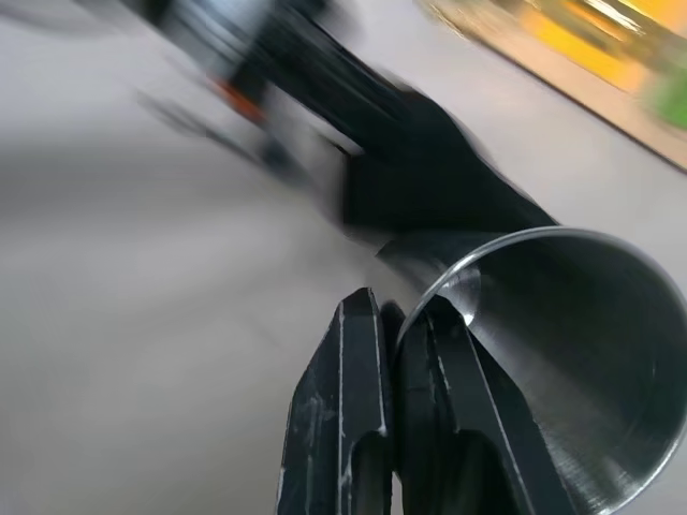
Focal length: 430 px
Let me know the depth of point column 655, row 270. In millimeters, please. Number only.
73
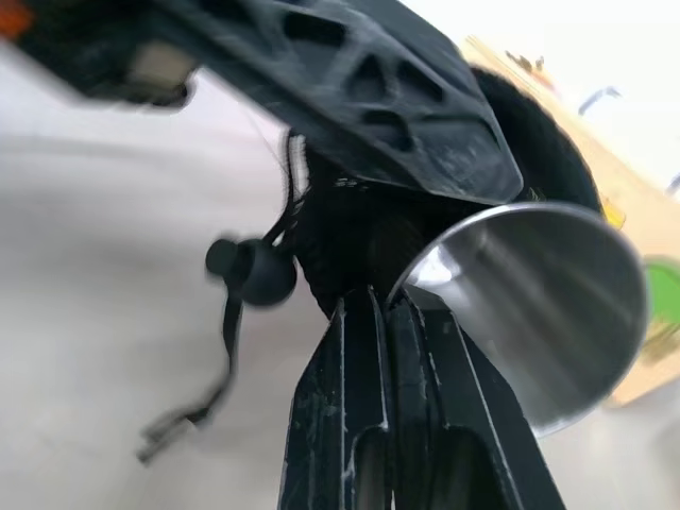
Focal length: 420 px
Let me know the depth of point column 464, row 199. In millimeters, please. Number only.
76
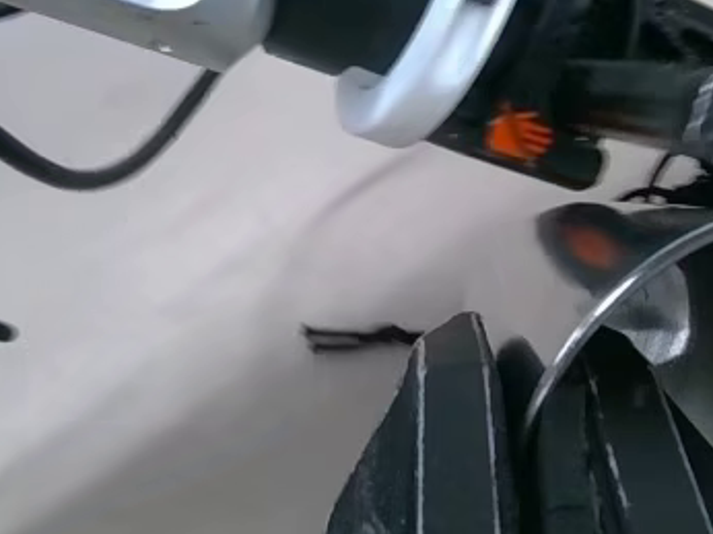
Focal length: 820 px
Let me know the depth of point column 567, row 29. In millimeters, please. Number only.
135
